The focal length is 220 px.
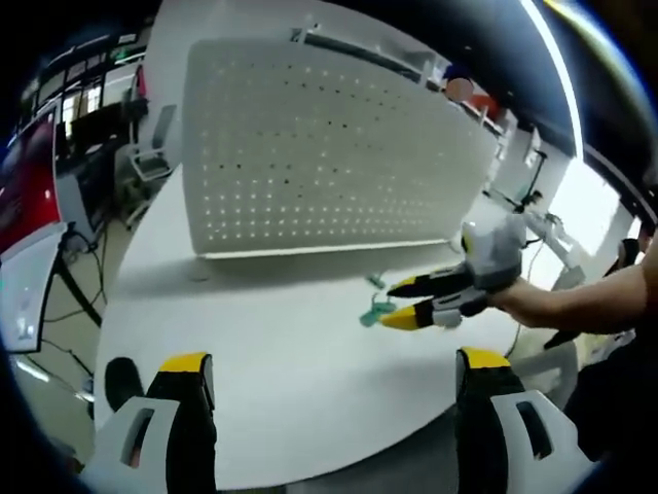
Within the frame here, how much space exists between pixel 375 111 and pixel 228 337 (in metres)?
0.41

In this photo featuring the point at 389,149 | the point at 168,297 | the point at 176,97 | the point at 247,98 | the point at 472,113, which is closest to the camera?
the point at 247,98

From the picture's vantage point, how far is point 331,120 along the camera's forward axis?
0.944ft

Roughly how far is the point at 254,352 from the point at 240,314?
0.222ft

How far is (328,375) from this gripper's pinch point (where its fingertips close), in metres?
0.18

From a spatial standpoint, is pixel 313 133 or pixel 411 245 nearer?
pixel 313 133

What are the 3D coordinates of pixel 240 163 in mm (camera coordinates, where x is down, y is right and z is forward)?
(-130, -136, 282)

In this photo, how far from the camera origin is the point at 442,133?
14.26 inches

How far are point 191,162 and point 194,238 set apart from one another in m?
0.14

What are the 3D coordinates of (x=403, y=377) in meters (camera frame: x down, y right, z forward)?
(0.185, 0.105, 0.274)

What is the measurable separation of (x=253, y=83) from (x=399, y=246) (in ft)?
1.58

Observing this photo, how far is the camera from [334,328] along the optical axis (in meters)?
0.32

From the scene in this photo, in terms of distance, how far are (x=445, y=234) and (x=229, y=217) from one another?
587mm

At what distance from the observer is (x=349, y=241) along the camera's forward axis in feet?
1.55

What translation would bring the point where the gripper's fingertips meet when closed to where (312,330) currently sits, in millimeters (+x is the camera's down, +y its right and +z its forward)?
(68, -28, 188)

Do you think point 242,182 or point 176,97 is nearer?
point 242,182

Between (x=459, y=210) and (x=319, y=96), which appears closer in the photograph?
(x=319, y=96)

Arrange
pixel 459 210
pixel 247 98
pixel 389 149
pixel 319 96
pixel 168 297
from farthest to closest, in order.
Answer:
pixel 459 210 → pixel 389 149 → pixel 168 297 → pixel 319 96 → pixel 247 98

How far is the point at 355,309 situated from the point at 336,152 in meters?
0.26

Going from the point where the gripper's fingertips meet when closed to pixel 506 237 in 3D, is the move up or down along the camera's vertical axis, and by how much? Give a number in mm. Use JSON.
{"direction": "up", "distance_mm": 65}

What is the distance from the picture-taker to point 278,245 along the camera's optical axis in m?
0.41

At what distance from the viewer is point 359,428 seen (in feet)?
0.67

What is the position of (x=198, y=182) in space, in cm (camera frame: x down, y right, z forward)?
(-10.4, -20.1, 27.4)

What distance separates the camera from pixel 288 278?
0.38 meters

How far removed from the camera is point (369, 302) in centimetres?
38.1

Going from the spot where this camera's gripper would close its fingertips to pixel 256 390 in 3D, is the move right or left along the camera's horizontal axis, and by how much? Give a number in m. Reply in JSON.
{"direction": "left", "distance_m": 0.092}

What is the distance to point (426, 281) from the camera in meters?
0.28
